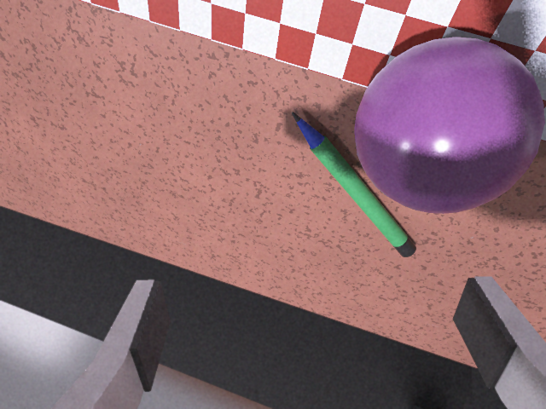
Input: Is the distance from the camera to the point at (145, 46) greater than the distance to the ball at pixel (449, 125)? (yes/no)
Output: yes
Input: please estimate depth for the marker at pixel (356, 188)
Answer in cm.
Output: 21.6 cm
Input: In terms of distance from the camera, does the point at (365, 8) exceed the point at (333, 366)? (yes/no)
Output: no
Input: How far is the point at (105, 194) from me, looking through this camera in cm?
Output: 33.2 cm
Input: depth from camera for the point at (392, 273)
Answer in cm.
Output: 27.7 cm
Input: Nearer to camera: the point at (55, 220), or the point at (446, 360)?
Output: the point at (55, 220)
